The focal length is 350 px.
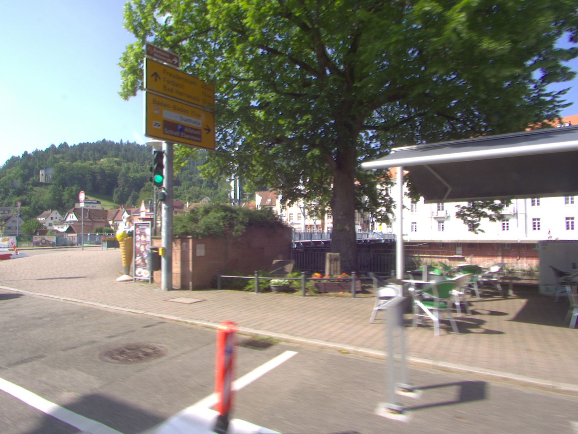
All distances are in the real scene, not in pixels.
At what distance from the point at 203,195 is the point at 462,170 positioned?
7.19m

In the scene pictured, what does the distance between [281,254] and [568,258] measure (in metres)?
8.17

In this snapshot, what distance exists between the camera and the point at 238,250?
10.8 meters

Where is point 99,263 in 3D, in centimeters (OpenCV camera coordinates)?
(-747, 175, 1353)

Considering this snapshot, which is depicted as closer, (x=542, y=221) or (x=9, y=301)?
(x=9, y=301)

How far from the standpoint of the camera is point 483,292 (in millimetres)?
9196

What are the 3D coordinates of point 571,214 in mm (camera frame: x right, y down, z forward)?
(37383, -284, 49344)

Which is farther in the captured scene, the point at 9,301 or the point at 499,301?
the point at 499,301

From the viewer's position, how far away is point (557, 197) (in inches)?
375

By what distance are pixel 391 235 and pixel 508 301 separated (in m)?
51.8

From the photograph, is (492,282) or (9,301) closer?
(9,301)

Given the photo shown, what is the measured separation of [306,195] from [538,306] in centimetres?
783

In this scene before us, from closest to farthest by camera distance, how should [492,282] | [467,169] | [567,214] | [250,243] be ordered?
[467,169] < [492,282] < [250,243] < [567,214]

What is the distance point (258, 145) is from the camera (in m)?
11.7

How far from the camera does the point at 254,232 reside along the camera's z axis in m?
11.1

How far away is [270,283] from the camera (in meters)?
9.45

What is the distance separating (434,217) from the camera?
59.8 metres

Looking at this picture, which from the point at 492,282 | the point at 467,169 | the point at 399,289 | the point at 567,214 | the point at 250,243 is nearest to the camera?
the point at 399,289

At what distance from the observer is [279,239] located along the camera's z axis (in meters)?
12.9

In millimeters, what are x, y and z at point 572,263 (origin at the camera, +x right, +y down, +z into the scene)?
(7093, 1122, 9311)

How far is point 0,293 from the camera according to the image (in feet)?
27.1

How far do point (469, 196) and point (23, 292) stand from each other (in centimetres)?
1203

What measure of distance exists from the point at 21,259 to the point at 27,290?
28.1 ft
